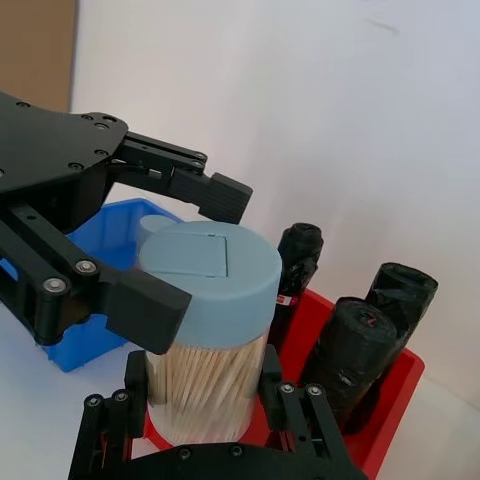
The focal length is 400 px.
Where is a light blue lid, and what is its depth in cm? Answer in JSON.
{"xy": [226, 265], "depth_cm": 12.6}
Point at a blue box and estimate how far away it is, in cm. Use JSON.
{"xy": [106, 237], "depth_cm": 54.0}
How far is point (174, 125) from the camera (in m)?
0.66
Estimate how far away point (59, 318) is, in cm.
9.4
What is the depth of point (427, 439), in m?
0.39
